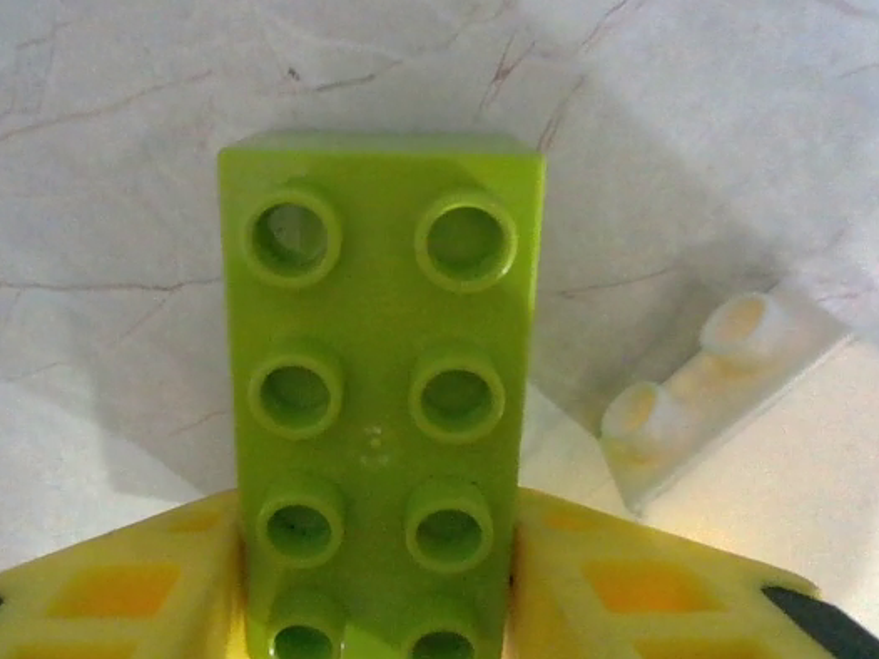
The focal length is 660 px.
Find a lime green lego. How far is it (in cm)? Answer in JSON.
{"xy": [381, 408], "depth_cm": 7.3}
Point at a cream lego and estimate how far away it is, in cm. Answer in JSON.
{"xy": [716, 383], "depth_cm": 8.2}
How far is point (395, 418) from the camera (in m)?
0.074
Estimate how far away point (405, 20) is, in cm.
7.7
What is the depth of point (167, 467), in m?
0.099
